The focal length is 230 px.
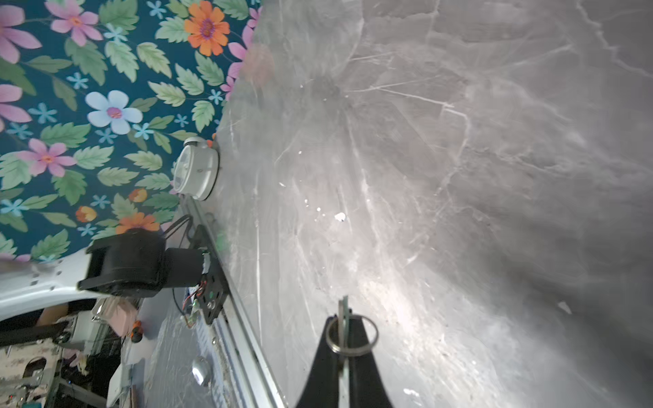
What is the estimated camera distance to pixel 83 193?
20.69 inches

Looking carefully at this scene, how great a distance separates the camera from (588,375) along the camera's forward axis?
11.6 cm

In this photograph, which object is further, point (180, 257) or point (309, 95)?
point (180, 257)

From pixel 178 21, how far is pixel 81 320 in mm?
1126

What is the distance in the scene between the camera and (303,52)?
0.363 metres

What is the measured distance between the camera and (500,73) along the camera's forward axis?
0.171 metres

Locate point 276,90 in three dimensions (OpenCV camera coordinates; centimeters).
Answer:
(-11.4, -17.3, 39.9)

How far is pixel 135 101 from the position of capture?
521 millimetres

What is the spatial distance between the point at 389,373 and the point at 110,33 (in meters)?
0.722

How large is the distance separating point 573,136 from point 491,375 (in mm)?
144

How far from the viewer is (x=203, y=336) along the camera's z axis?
1.247 feet

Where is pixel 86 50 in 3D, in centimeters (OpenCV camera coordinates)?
(-50.4, -26.8, 45.1)

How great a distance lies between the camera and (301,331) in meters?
0.248

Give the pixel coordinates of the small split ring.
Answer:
[351,336]

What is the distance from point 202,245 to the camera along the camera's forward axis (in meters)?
0.453

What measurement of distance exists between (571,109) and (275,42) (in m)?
0.465

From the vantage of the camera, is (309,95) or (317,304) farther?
(309,95)

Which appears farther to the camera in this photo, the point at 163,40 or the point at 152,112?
the point at 152,112
